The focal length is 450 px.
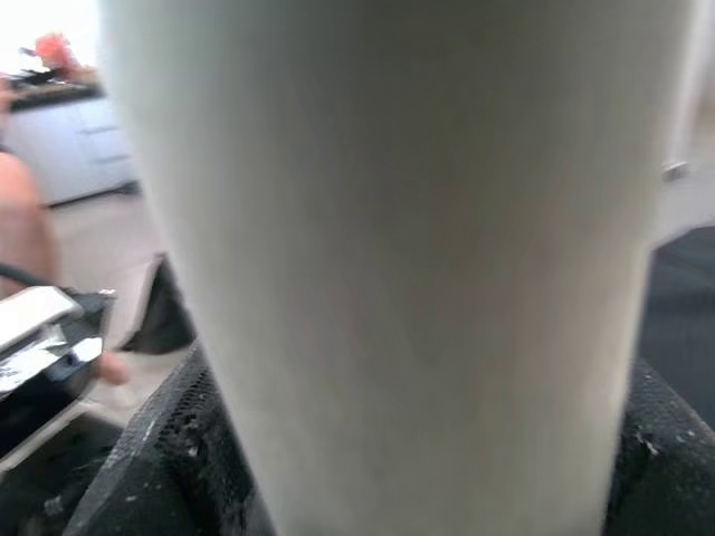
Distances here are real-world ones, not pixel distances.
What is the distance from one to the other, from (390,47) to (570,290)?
0.029m

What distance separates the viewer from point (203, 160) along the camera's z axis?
4.5 centimetres

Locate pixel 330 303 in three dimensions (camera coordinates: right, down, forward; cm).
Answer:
(-0.3, 0.4, 4.7)

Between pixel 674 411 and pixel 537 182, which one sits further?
pixel 674 411

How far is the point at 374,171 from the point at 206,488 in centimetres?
5.0

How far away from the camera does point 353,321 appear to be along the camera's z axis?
4.8cm

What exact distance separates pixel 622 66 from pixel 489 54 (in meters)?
0.012

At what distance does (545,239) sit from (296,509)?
47mm

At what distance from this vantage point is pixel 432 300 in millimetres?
45

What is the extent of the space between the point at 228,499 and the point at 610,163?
0.063m

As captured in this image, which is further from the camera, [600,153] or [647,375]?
[647,375]

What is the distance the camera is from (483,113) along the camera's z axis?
37mm

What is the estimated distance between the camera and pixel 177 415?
6.2 centimetres

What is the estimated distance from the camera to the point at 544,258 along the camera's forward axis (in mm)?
44

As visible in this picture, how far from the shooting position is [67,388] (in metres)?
0.141

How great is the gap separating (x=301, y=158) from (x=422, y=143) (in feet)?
0.035

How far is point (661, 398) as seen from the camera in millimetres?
63

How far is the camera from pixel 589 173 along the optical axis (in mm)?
41

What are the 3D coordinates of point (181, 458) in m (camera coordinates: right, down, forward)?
(-0.024, 0.025, 0.060)

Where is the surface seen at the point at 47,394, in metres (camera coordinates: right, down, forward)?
(-0.094, 0.037, 0.137)
